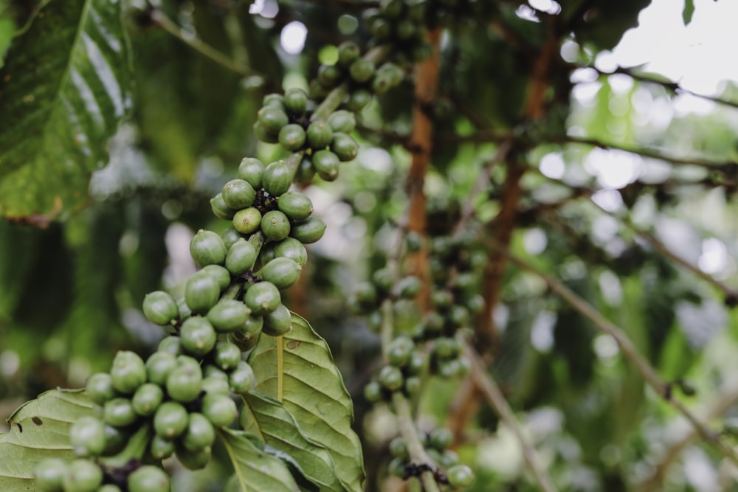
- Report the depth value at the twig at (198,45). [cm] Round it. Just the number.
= 46
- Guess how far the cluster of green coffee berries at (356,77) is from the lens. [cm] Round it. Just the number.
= 38
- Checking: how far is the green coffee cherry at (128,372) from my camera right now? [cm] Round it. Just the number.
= 27
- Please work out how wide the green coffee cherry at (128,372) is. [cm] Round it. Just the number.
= 1
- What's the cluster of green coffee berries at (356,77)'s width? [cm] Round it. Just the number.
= 4
